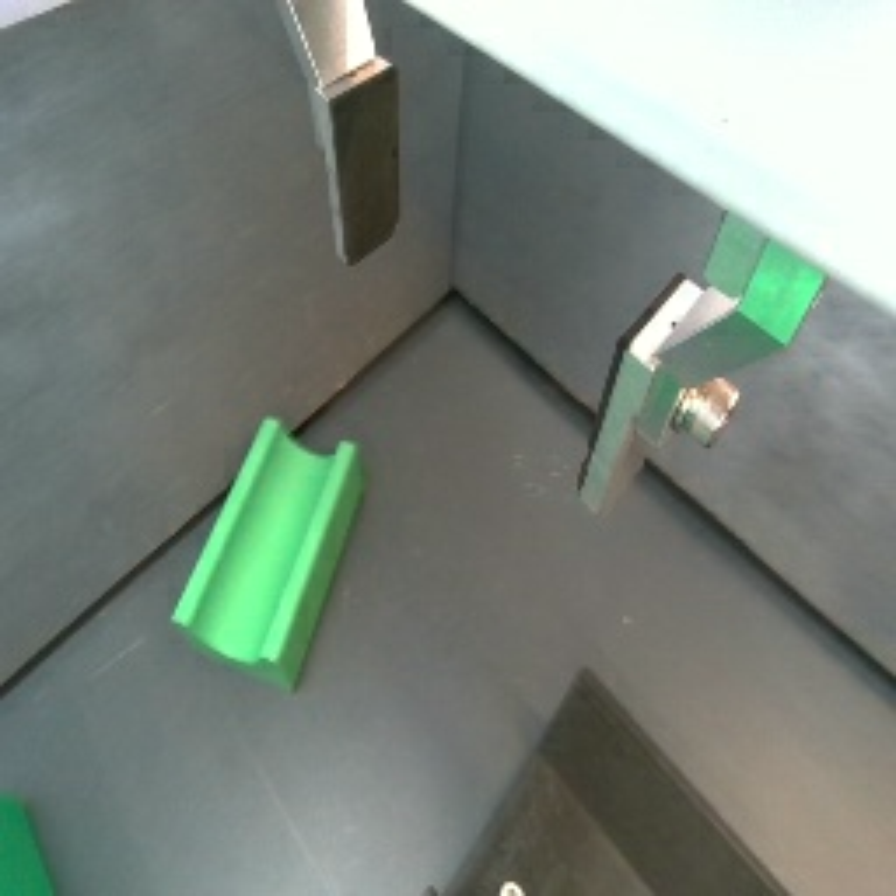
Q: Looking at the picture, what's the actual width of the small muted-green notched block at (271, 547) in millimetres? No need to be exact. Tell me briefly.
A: Something like 65 mm.
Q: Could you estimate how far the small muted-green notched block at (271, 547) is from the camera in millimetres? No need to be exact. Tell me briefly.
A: I'd estimate 304 mm.
